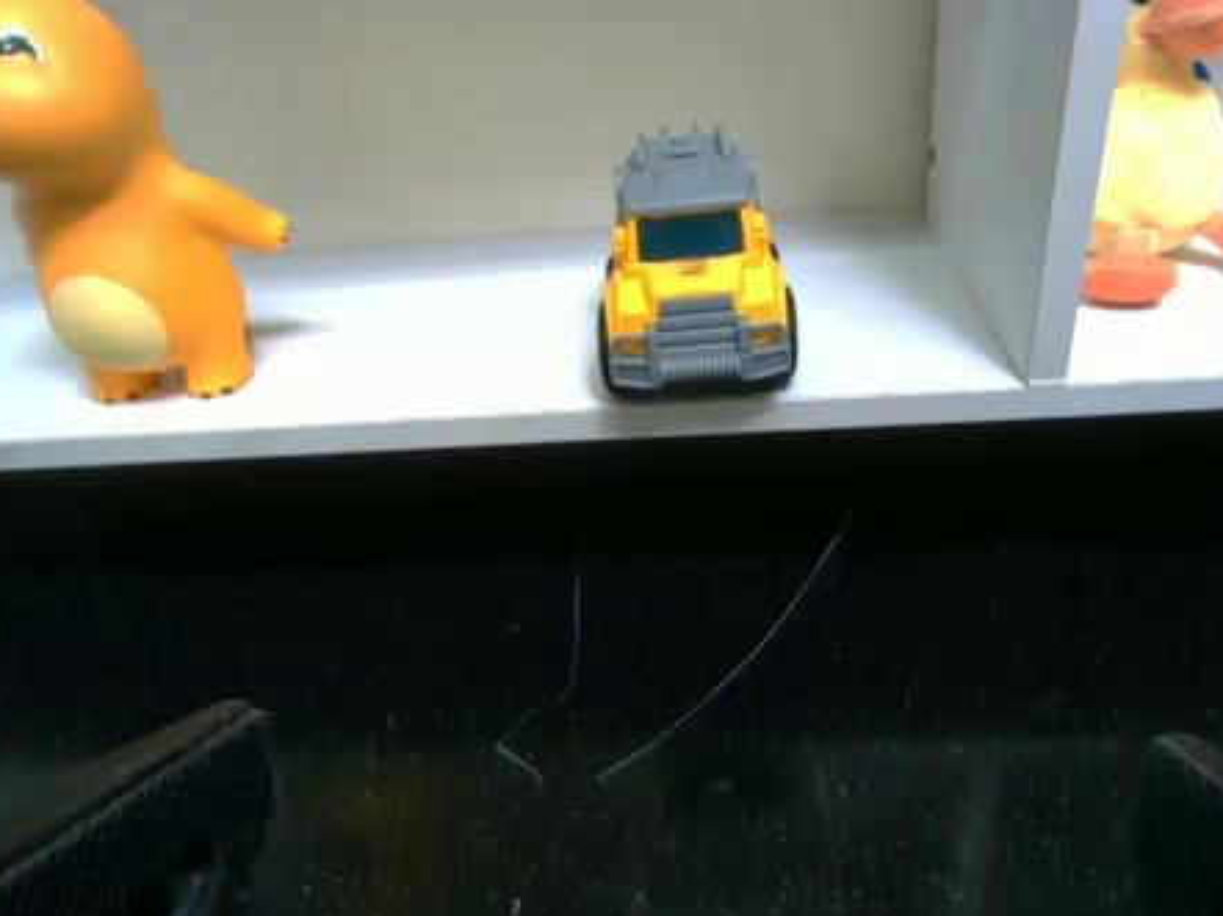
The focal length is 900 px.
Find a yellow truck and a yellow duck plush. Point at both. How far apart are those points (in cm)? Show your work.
Yellow truck: pixel (695, 327), depth ~ 26.6 cm
Yellow duck plush: pixel (1169, 139), depth ~ 32.0 cm
Gap in the image plane ~ 19.0 cm
Depth gap = 32.0 - 26.6 = 5.4 cm
Distance = sqrt(gap in the image plane**2 + depth gap**2) = sqrt(19.0**2 + 5.4**2) = 19.8 cm
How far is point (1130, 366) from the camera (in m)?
0.28
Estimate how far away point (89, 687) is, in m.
0.35
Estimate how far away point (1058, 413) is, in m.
0.29
